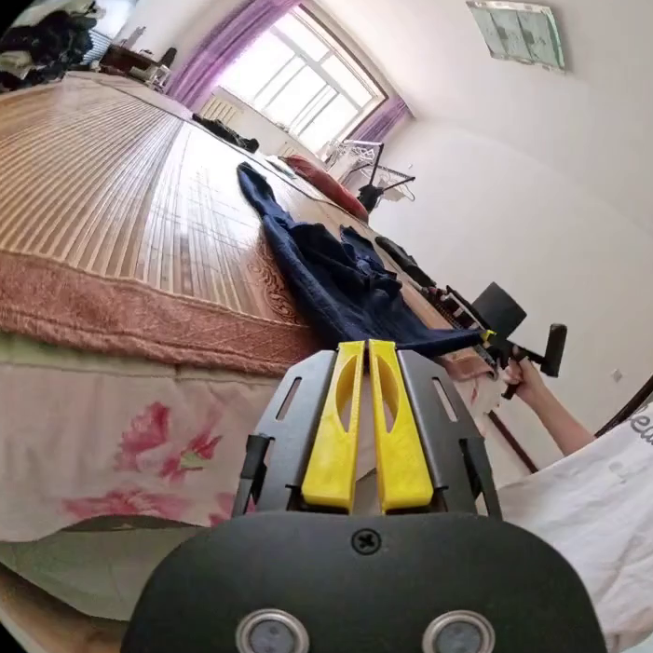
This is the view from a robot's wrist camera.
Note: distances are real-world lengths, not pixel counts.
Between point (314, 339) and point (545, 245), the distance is 417.6 cm.
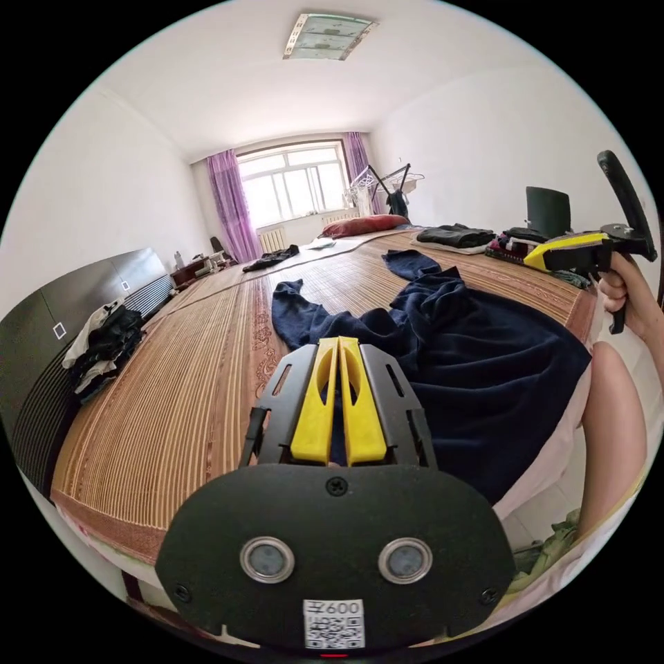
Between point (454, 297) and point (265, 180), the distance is 597.8 cm.
